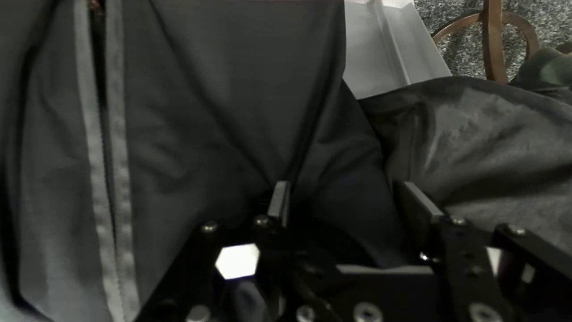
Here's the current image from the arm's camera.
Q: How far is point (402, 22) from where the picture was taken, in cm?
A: 38.4 centimeters
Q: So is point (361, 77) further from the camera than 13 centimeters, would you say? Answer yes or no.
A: yes
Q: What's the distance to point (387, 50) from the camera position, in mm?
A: 327 millimeters
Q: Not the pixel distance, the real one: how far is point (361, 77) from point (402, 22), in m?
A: 0.156 meters
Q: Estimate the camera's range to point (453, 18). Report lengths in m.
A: 0.733 meters
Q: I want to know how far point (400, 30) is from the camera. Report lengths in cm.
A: 36.7 centimeters
